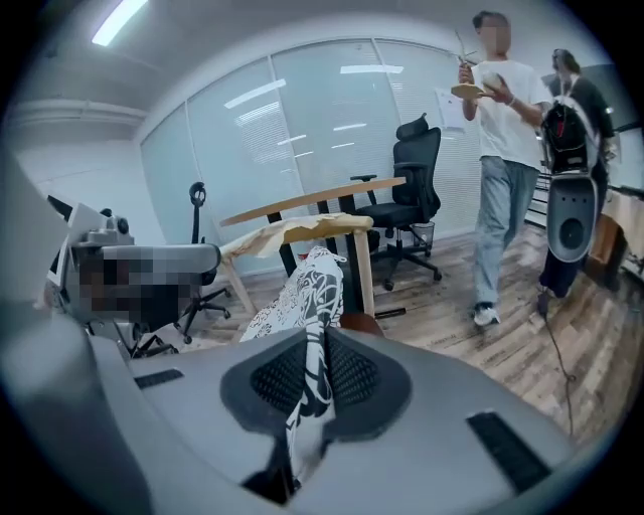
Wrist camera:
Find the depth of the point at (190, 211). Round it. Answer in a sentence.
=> Measured from the camera, the point at (190, 211) is 144 cm away.
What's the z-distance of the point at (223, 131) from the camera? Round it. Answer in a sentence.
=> The camera sees the point at (223, 131) at a depth of 111 cm.
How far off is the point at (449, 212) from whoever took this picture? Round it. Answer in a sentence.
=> The image puts the point at (449, 212) at a depth of 137 cm.
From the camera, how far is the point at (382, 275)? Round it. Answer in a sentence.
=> The distance from the camera to the point at (382, 275) is 119 cm.
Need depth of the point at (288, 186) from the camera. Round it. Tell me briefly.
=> The depth of the point at (288, 186) is 135 cm.
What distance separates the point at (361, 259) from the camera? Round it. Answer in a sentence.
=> The camera sees the point at (361, 259) at a depth of 32 cm.
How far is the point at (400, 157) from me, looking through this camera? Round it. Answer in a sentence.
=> In camera coordinates, the point at (400, 157) has a depth of 107 cm.
